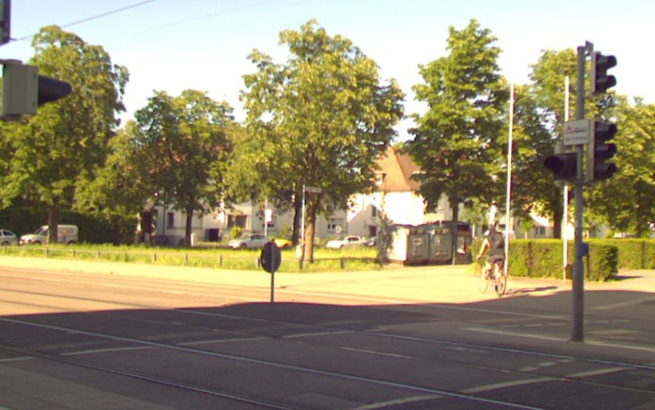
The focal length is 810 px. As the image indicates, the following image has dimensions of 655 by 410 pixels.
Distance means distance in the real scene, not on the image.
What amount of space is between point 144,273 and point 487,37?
18803mm

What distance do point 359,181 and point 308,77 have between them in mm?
4317

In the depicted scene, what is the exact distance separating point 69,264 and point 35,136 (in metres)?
11.5

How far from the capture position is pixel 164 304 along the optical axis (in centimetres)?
1568

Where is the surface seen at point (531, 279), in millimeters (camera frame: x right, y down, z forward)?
(6553, 2328, 26703)

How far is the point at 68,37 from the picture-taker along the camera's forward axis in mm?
49347

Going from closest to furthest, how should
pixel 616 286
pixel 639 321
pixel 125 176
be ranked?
pixel 639 321
pixel 616 286
pixel 125 176

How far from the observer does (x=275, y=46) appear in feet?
99.9

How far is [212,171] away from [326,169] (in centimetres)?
2428

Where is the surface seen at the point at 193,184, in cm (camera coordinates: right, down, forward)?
(-930, -142, 5597)

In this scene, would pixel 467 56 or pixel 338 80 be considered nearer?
pixel 338 80

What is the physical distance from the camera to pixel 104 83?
159ft

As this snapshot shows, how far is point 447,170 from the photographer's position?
119 feet

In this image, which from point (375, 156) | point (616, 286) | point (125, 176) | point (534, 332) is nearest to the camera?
point (534, 332)

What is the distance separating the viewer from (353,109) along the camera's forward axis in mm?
28965

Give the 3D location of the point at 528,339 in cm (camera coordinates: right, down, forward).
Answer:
(272, 177, 1123)

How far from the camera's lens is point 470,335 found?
11.3m

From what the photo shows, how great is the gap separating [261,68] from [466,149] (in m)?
9.83

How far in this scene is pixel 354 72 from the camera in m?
31.4

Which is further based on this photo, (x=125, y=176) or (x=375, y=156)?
(x=125, y=176)

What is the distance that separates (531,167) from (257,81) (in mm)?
17524

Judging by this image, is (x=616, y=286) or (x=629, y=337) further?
(x=616, y=286)

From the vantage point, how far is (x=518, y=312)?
17.5 metres
